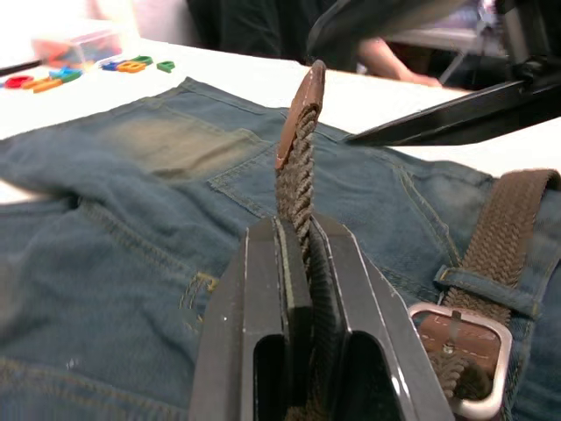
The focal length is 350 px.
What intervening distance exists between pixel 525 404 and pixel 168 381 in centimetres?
17.8

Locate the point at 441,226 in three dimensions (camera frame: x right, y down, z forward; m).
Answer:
(0.126, 0.014, 0.263)

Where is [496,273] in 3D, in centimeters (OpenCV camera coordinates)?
(13.6, 4.0, 20.9)

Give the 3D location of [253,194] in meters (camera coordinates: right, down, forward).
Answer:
(-0.021, -0.013, 0.301)

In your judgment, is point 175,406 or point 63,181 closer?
point 175,406

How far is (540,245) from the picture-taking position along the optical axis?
22.9 cm

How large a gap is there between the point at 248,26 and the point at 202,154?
523mm

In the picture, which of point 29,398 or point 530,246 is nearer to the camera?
point 29,398

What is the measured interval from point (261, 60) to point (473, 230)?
51.9 centimetres

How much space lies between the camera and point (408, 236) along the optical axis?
0.848 feet

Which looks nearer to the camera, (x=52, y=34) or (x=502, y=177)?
(x=502, y=177)

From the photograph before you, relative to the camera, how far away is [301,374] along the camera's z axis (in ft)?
0.211

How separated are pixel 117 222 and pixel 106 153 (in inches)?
5.66

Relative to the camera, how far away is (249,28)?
2.471 feet

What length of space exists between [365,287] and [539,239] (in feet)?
0.770

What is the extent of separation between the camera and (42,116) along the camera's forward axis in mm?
460

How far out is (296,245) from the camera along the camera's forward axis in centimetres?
7.5

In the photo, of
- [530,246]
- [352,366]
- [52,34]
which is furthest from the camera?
[52,34]

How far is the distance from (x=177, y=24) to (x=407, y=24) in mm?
924

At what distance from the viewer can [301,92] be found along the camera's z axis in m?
0.119

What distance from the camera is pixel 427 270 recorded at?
0.231 meters

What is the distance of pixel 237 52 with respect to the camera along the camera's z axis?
0.774 m

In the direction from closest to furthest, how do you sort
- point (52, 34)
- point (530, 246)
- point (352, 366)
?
point (352, 366) → point (530, 246) → point (52, 34)
